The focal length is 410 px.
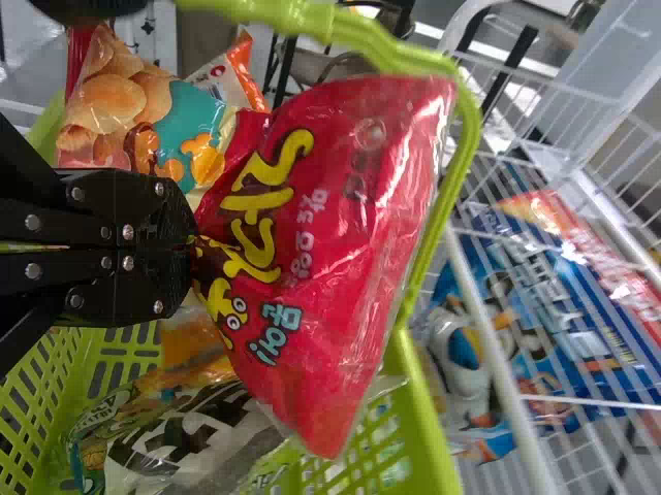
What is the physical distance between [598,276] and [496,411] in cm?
18.1

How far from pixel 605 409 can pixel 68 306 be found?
0.416 m

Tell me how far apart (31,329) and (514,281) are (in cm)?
45.3

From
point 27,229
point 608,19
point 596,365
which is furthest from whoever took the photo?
point 608,19

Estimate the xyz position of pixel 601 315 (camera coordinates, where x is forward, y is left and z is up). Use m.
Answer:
(0.406, -0.268, -0.071)

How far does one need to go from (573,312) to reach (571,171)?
0.226 metres

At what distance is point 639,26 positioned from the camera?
1.567m

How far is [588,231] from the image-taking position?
470 millimetres

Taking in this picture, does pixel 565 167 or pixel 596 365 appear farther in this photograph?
pixel 565 167

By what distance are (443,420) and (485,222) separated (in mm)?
248

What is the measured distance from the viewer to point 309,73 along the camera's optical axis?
1814 millimetres

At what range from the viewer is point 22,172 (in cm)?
10.2

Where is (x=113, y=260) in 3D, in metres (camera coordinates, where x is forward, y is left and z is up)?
(0.126, 0.069, -0.005)

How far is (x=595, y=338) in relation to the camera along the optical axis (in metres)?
0.393

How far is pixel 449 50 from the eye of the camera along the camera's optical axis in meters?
0.433

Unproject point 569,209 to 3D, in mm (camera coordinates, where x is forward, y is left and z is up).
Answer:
(498, -289, 44)

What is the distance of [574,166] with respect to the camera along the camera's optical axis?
1.772ft

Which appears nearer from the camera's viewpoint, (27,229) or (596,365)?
(27,229)

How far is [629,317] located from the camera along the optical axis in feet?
1.312

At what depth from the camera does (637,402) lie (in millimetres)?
355

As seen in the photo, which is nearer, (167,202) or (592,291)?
(167,202)

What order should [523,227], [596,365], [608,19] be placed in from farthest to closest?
[608,19] → [523,227] → [596,365]

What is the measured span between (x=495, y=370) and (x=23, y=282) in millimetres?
259
